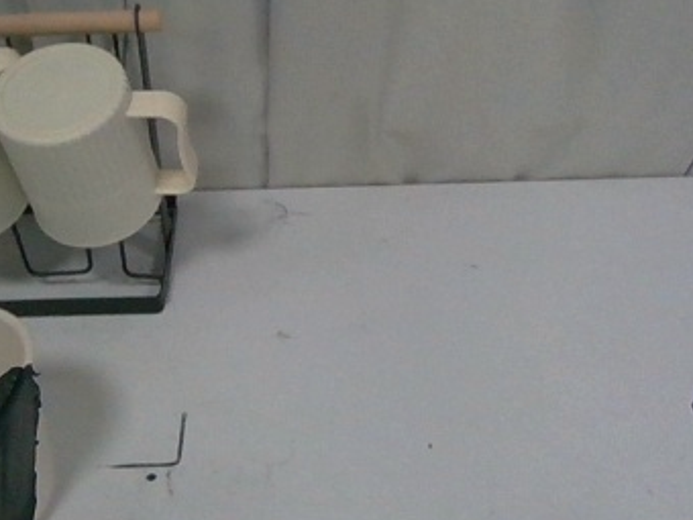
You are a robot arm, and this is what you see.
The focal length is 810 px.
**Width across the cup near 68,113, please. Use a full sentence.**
In reality, the cup near 68,113 is 0.096 m wide.

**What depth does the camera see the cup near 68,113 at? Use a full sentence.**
The cup near 68,113 lies at roughly 0.423 m from the camera.

